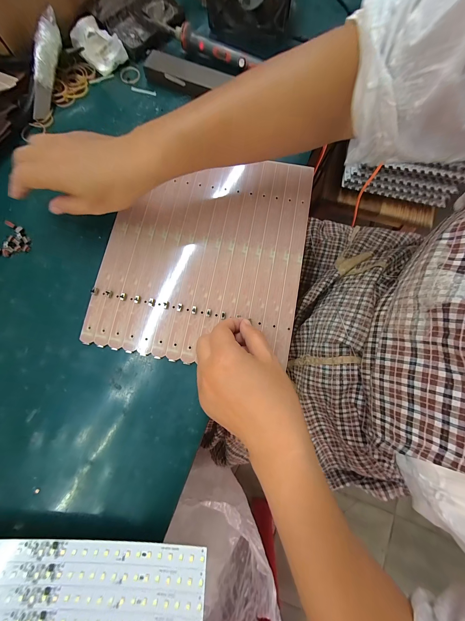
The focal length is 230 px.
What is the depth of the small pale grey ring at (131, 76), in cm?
35.1
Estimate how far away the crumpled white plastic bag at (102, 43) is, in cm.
34.4
